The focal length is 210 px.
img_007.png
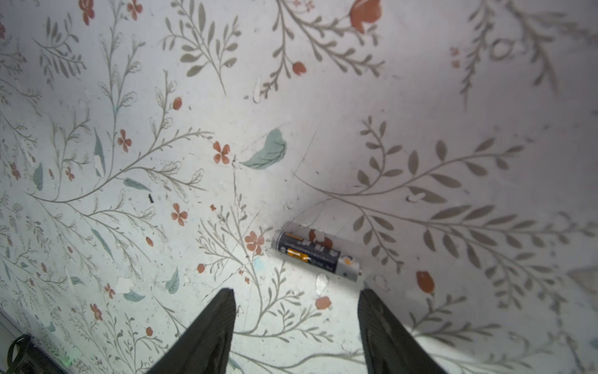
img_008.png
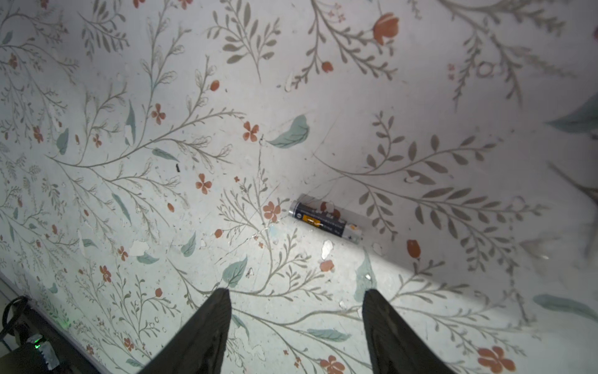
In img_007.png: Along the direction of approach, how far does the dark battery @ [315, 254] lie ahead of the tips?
0.4 inches
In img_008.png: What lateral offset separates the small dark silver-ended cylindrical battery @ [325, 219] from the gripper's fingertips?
0.7 inches to the right
